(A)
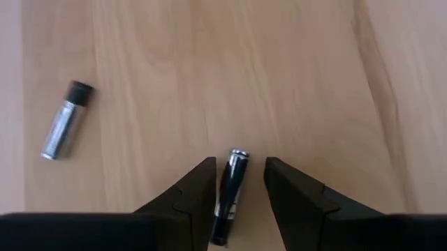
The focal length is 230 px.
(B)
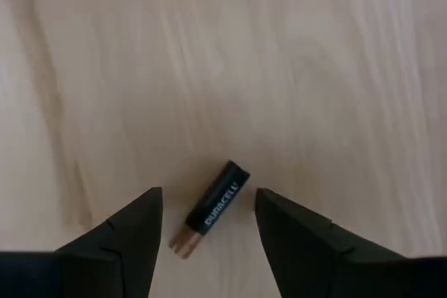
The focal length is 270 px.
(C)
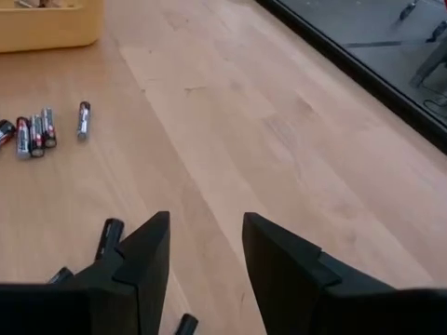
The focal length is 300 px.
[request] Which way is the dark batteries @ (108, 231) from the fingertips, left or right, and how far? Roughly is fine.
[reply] 6 centimeters to the left
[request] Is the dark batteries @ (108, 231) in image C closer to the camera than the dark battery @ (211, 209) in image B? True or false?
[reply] false
